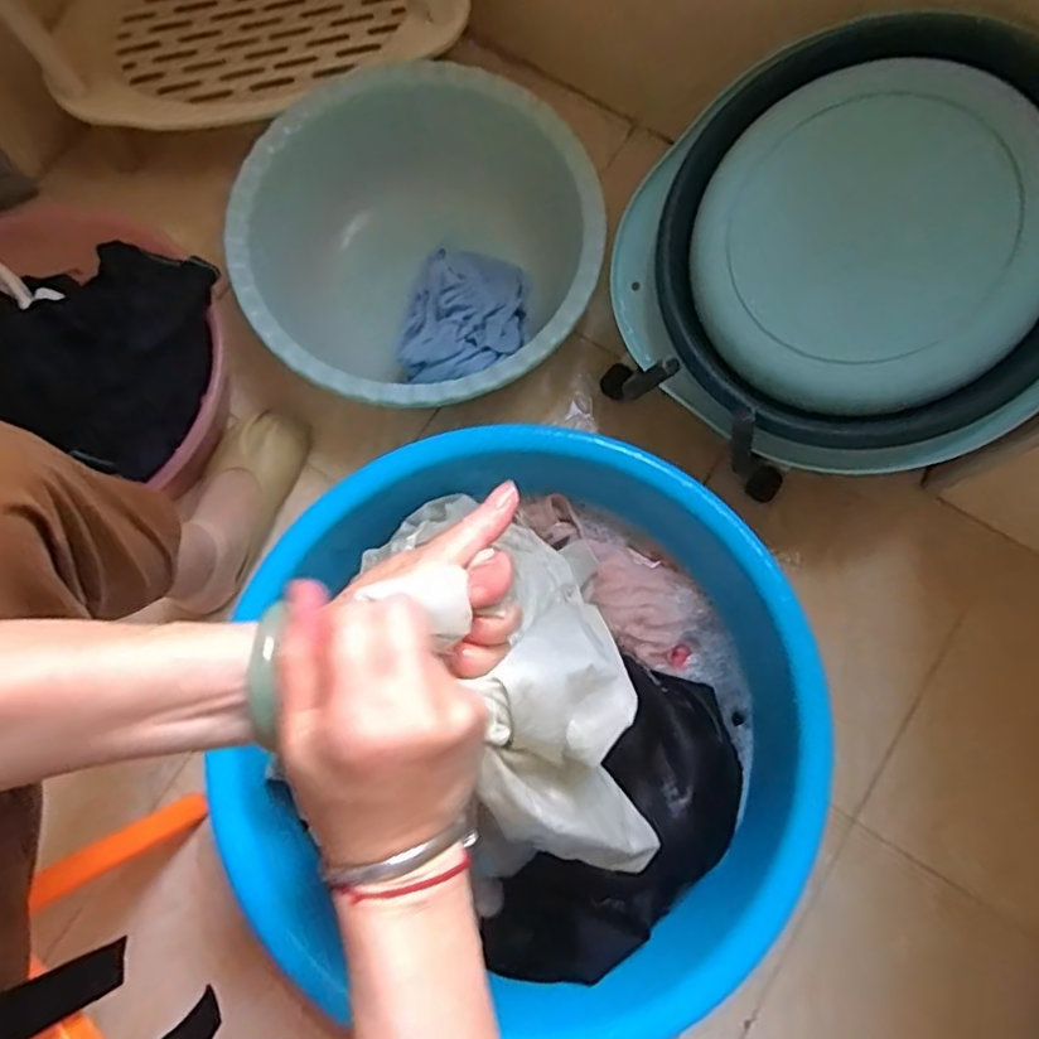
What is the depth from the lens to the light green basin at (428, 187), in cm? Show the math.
Edges: (224, 234), (607, 234)
Physical size across the view ≈ 41.8 cm
Size in the image = 607 − 224 = 383 px
Focal length ≈ 710 px
Depth = focal length × physical size / size in the image = 710 × 41.8 / 383 = 77.5 cm
